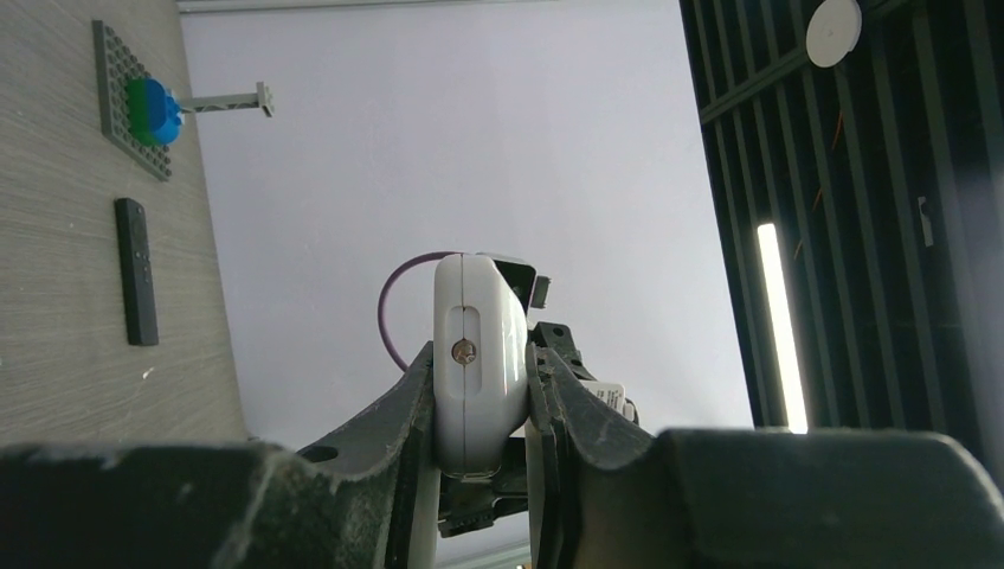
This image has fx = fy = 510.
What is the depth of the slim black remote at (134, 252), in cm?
51.7
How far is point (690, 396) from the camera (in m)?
1.007
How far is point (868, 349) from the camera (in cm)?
205.7
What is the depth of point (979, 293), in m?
1.605
